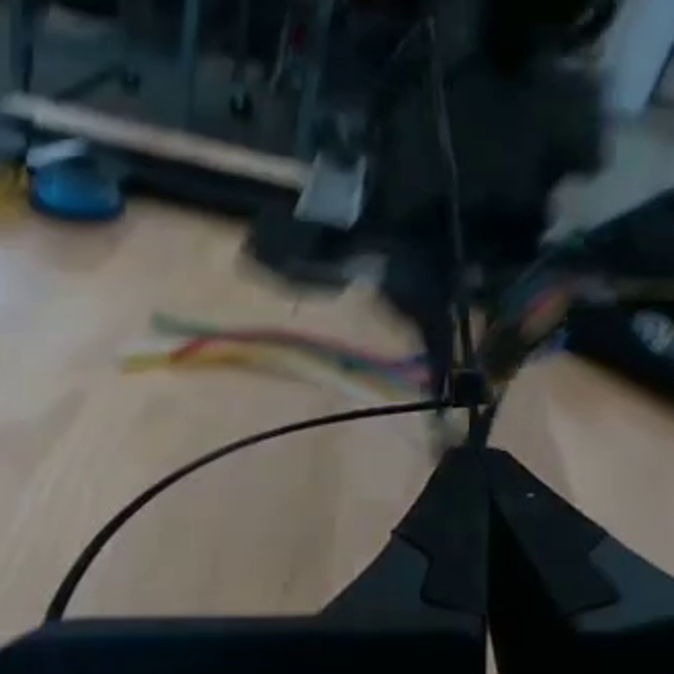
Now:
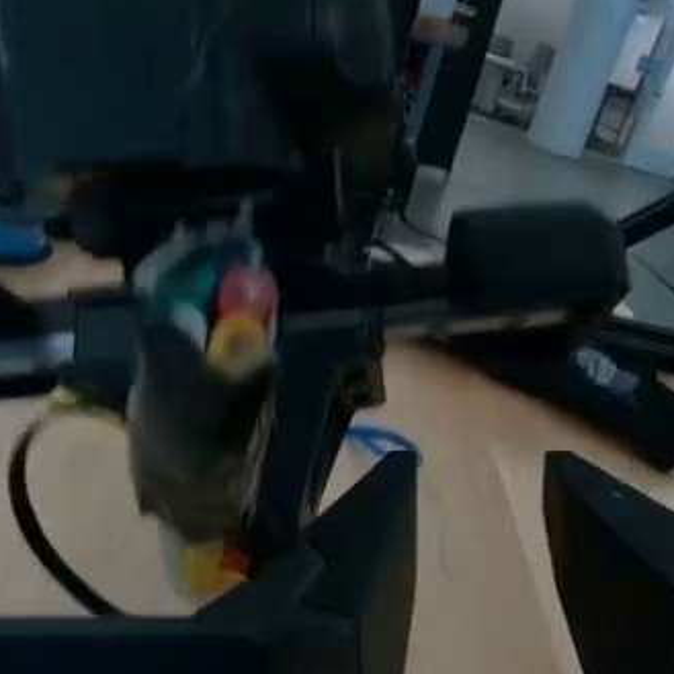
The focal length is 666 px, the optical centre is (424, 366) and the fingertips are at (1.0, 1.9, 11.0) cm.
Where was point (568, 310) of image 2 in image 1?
[631, 278]
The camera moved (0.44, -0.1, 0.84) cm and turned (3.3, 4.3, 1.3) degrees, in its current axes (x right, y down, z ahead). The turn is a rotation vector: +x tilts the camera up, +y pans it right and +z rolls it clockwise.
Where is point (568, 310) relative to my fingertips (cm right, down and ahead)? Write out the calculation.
Match in image 1: (631, 278)
Lens distortion: small
Without the rotation = (631, 278) rotated by (-3.3, -4.3, -1.3) degrees = (575, 314)
Disparity in x = 575 - 568 = 7 px, too small to triangulate
Estimated depth ≈ 16.4 cm
Right of the camera = (x - centre x) * depth / focal length = (568 - 424) * 16.4 / 666 = 3.5 cm
Down from the camera = (y - centre y) * depth / focal length = (310 - 366) * 16.4 / 666 = -1.4 cm
From the fingertips = (right, down, depth) - fingertips = (3.5, -1.4, 16.4) - (1.0, 1.9, 11.0) = (2.5, -3.3, 5.4) cm
Between the fingers? no
